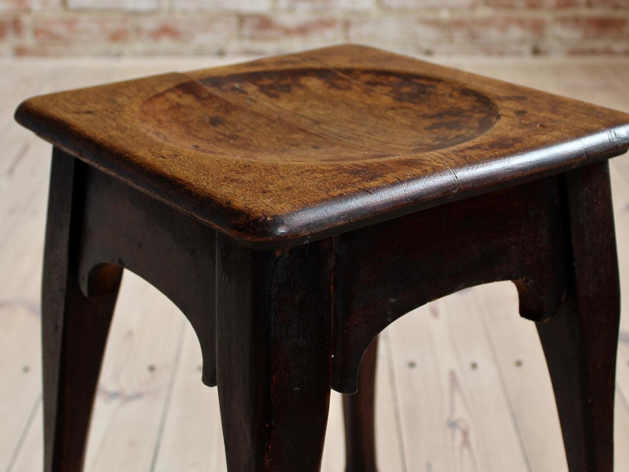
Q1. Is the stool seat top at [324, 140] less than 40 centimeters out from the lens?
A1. no

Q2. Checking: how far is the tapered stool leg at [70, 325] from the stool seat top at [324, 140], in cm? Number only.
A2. 25.3

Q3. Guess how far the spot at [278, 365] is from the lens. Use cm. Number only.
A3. 87.4

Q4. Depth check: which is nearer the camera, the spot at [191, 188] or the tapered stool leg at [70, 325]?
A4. spot at [191, 188]

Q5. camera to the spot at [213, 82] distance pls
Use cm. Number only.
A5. 114.6

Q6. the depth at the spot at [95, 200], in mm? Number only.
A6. 1037

